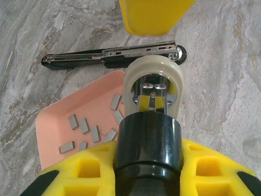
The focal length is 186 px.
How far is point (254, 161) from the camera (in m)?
0.24
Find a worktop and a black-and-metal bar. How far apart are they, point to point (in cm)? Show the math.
Worktop: pixel (236, 87), depth ~ 28.2 cm
Black-and-metal bar: pixel (113, 56), depth ~ 33.0 cm
Gap in the image plane ~ 20.2 cm
Depth gap = 33.0 - 28.2 = 4.8 cm
Total distance = sqrt(gap in the image plane**2 + depth gap**2) = sqrt(20.2**2 + 4.8**2) = 20.8 cm
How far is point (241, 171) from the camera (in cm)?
6.1
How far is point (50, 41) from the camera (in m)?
0.43
